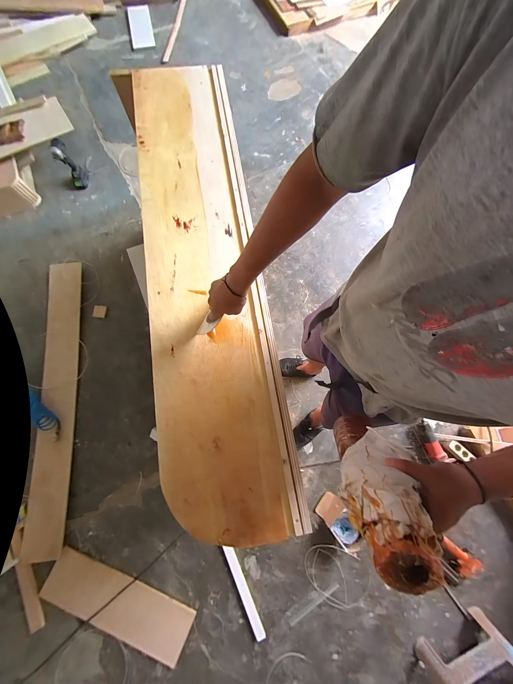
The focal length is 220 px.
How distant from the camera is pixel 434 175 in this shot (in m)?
0.184

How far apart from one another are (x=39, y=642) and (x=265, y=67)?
375.2 cm

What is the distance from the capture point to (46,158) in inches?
55.87

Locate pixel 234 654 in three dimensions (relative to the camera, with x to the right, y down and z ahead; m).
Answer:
(-0.098, 1.399, 1.004)

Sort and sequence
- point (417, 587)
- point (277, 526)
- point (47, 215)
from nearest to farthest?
point (417, 587), point (277, 526), point (47, 215)

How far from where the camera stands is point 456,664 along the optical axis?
36.54 inches

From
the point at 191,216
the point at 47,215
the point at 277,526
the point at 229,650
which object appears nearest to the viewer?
the point at 277,526

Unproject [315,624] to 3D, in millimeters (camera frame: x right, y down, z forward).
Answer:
(272, 1301, 1036)

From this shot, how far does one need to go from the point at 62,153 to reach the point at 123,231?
0.498 m

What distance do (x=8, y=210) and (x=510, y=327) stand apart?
7.816ft

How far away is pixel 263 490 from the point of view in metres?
0.513

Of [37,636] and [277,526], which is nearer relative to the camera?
[277,526]

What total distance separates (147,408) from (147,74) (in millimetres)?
1355

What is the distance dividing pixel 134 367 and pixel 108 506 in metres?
0.698

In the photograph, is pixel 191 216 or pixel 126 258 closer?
pixel 191 216

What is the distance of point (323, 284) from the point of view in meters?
1.443

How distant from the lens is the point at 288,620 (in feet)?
3.367

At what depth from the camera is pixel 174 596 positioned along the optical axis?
1.057 m

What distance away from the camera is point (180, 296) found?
2.026ft

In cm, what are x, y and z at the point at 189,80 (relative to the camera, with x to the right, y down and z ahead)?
(-23.5, -91.8, 78.9)

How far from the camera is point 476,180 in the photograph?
6.02 inches

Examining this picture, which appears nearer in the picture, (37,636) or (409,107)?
(409,107)

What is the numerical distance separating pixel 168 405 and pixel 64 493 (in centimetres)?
111.6
